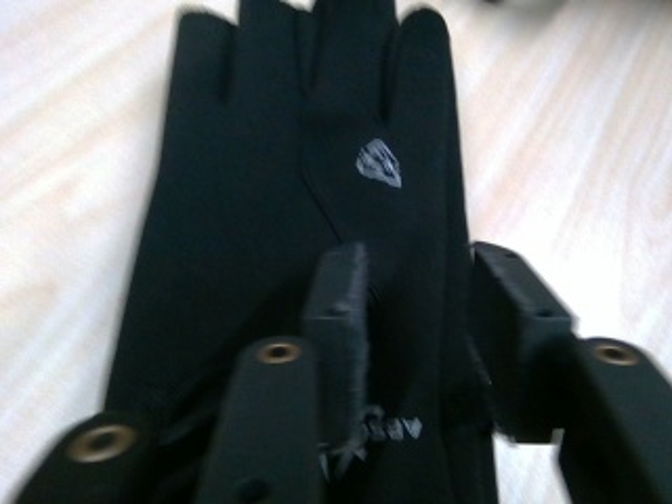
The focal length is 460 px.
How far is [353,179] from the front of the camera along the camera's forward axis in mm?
159

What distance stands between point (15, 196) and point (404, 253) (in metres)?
0.13

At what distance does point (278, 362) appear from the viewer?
0.07 meters

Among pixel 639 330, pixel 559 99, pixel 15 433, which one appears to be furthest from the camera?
pixel 559 99

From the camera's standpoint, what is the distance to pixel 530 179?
180 mm

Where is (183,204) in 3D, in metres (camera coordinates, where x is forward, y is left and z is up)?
(0.140, 0.045, 0.014)

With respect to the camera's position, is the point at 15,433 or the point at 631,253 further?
the point at 631,253

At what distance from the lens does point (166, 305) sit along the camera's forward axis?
0.12 metres

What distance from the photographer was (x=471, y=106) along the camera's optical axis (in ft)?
0.63

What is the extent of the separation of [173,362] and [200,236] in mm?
38

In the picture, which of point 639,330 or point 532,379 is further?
point 639,330

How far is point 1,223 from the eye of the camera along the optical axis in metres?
0.15

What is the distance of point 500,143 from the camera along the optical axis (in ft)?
0.61

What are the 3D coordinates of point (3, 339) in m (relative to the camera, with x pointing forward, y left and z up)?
(0.140, 0.096, -0.025)

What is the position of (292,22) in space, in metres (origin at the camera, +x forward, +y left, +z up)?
(0.184, 0.017, 0.092)

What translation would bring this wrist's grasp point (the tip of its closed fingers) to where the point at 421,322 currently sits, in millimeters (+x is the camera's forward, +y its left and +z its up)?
(15, -4, -12)

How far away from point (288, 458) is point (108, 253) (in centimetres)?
12.4

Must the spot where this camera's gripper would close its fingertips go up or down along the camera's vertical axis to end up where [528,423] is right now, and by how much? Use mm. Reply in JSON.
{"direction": "down", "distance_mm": 22}

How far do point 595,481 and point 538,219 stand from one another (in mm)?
132

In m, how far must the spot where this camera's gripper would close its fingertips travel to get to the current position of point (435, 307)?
0.02

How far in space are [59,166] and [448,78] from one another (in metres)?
0.15

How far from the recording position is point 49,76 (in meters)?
0.18

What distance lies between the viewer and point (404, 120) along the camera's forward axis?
17.1 cm

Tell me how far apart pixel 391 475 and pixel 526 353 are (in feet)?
0.16

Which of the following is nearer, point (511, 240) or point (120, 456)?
point (120, 456)

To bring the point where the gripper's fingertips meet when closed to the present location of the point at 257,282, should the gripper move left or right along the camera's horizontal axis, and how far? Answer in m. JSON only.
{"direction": "left", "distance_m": 0.042}

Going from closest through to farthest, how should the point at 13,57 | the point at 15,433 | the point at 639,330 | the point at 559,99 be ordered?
the point at 15,433, the point at 639,330, the point at 13,57, the point at 559,99
